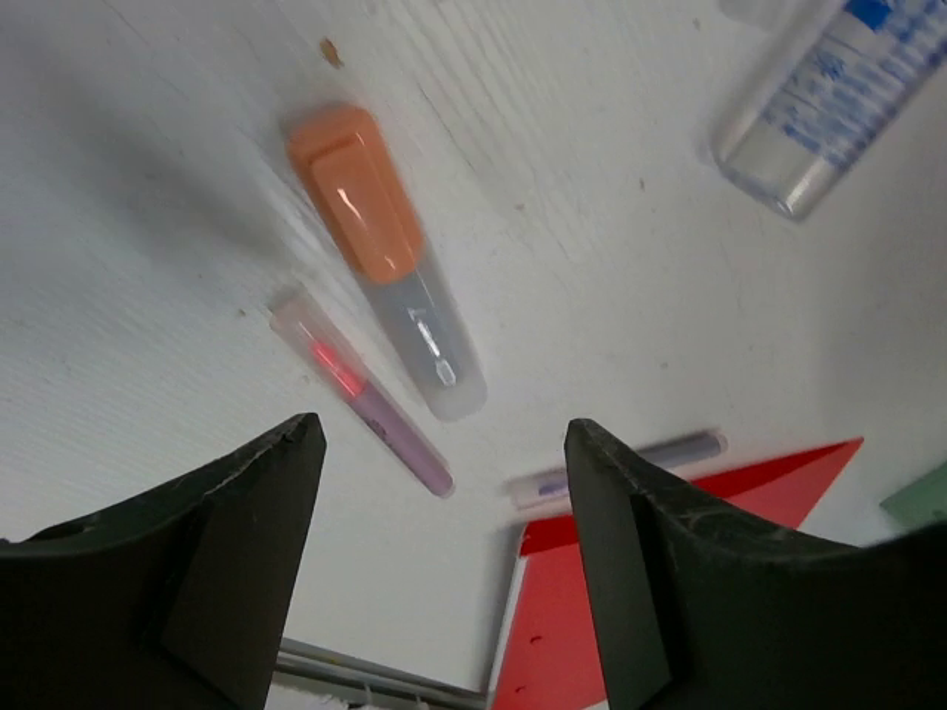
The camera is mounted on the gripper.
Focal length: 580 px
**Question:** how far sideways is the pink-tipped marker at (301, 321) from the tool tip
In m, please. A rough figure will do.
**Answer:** left 0.05

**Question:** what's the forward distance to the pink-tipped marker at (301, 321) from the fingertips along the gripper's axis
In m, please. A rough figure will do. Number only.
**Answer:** 0.04

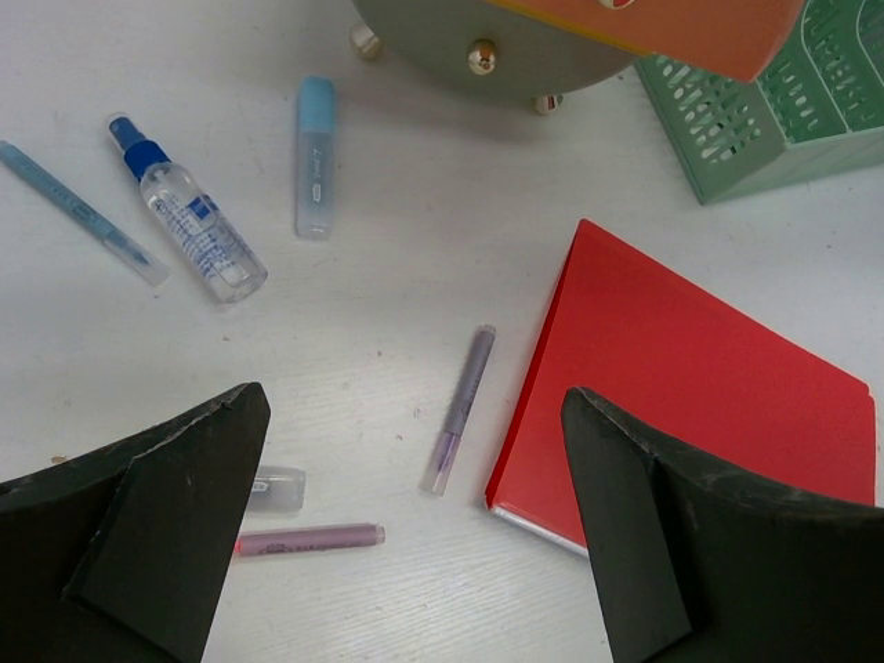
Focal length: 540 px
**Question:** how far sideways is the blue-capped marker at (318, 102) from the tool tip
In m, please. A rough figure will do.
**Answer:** left 0.07

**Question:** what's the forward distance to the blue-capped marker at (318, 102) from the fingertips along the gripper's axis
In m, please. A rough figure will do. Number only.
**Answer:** 0.28

